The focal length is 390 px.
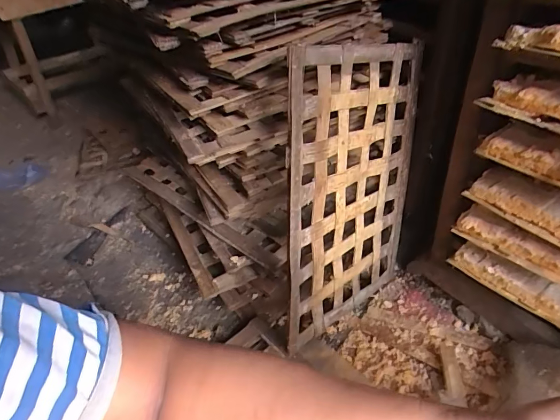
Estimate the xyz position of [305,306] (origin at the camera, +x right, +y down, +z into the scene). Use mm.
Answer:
(46, 177, 715)

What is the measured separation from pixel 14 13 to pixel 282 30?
185.7 centimetres

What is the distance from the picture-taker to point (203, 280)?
833 millimetres

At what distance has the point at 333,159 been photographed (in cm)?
75.0

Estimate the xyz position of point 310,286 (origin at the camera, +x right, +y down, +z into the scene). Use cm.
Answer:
(5.6, 13.9, 71.0)

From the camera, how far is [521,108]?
1.919 feet

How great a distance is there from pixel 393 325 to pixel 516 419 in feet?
2.041

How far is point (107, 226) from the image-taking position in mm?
1133

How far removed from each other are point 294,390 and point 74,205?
130.2 centimetres

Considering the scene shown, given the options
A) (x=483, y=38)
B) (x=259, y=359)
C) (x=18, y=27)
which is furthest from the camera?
(x=18, y=27)

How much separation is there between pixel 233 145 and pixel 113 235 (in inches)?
25.73

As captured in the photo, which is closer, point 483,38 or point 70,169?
point 483,38

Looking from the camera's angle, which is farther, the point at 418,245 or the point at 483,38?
the point at 418,245

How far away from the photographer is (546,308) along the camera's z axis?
657mm

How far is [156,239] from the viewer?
109.8 centimetres

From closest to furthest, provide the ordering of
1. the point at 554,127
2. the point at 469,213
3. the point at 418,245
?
the point at 554,127 < the point at 469,213 < the point at 418,245

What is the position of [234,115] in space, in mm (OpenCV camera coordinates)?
(-75, -155, 640)

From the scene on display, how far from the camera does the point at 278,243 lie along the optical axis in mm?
783

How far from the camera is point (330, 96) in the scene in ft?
1.978

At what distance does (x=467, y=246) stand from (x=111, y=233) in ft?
3.011

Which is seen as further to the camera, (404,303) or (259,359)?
(404,303)

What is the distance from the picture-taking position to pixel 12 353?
20.7 cm

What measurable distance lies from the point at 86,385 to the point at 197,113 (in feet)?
1.425
